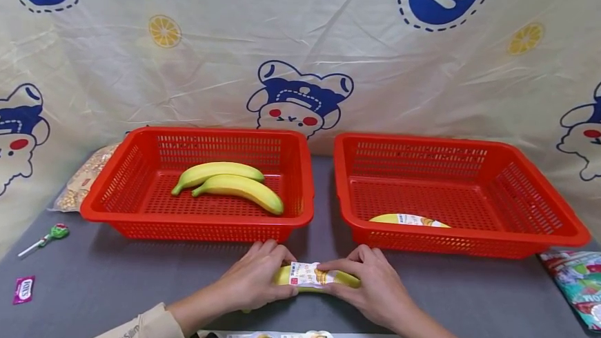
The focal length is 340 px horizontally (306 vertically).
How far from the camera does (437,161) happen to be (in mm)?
797

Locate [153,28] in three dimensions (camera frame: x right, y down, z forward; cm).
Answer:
(-26.3, -27.8, 58.1)

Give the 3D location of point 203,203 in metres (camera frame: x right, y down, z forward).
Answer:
(-0.187, 0.074, 0.634)

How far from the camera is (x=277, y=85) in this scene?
639 millimetres

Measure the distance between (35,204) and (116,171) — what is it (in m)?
0.20

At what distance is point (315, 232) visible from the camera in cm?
60.9

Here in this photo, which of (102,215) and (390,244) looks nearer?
(102,215)

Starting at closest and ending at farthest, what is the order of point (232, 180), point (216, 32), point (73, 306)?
point (73, 306), point (216, 32), point (232, 180)

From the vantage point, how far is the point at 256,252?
47.3cm

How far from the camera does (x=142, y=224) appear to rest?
478 millimetres

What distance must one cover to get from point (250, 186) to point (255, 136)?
0.13 meters

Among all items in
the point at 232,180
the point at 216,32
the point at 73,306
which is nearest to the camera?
the point at 73,306

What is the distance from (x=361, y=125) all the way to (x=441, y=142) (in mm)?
175

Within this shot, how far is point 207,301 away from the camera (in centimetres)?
37.5

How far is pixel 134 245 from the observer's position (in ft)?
1.79

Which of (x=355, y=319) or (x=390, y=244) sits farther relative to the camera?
(x=390, y=244)

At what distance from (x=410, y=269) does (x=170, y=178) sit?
19.16 inches

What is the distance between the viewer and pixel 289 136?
26.66 inches

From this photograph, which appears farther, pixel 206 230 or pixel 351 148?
pixel 351 148

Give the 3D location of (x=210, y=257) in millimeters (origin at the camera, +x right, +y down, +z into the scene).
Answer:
(-149, 161, 544)

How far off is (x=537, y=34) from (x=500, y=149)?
23.0cm

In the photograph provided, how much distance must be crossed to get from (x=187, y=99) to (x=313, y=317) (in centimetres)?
51.0

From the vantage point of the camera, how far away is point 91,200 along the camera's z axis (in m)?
0.49
